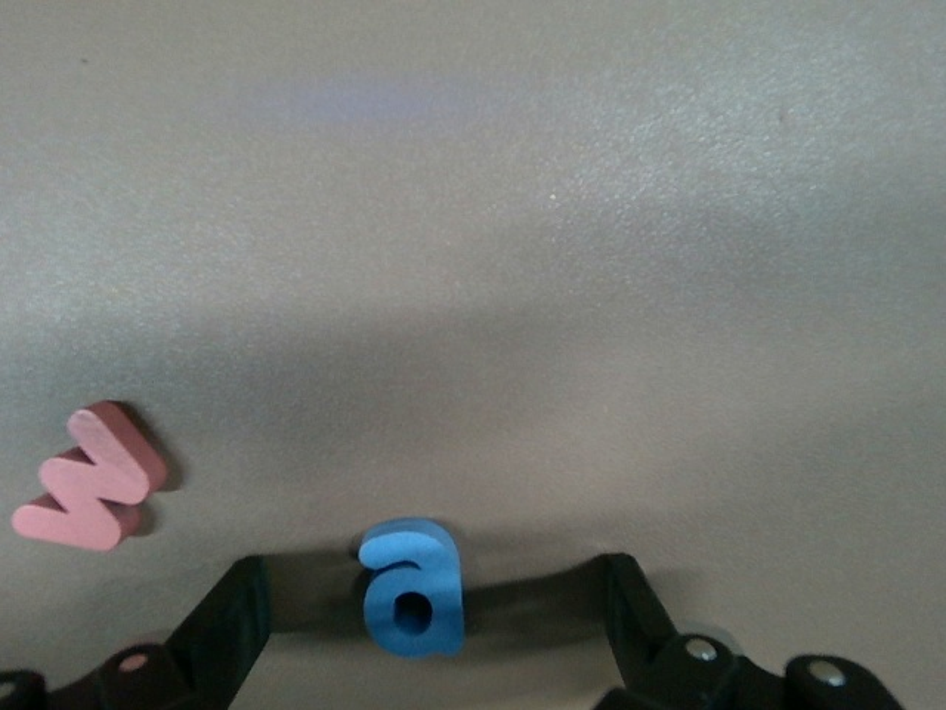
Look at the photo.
How far must I translate sideways so my jaws align with the small blue letter seen at (x=416, y=590)? I need it in centimetres. Reply in plain English.
Answer:
0.4 cm left to line up with the small blue letter seen at (x=416, y=590).
